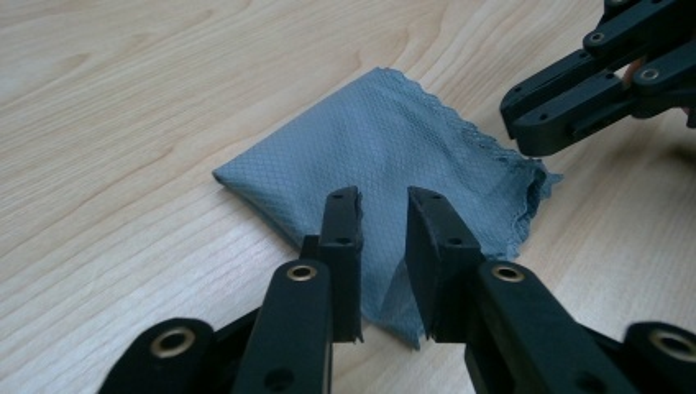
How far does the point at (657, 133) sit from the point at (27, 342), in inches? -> 13.4 in.
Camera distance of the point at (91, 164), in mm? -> 167 mm.
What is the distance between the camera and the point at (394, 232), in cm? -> 16.0 cm.
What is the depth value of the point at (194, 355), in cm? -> 5.6 cm.
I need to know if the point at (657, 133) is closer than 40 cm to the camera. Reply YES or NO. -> YES.
